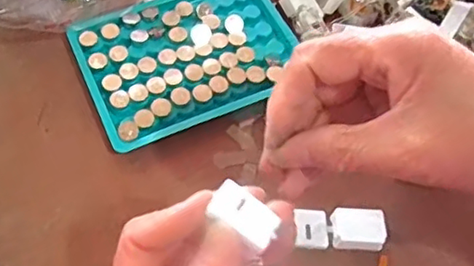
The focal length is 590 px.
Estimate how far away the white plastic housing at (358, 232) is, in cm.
30.0
